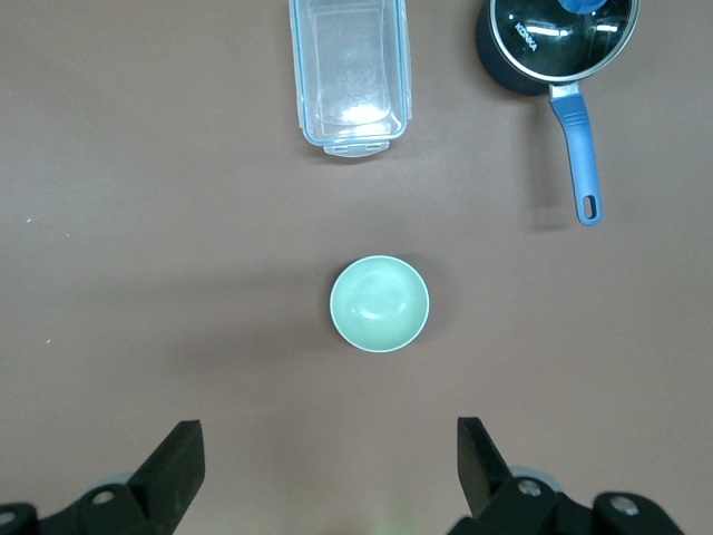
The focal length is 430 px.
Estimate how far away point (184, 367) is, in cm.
65.4
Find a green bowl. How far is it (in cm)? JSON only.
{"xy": [380, 305], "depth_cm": 62.9}
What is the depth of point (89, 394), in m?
0.661
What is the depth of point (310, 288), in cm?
63.5
